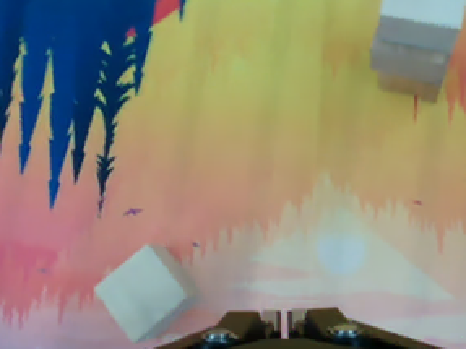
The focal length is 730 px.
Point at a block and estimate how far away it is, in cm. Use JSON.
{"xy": [145, 292], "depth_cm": 31.8}
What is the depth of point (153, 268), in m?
0.319
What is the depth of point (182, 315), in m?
0.343
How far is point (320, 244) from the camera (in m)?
0.343
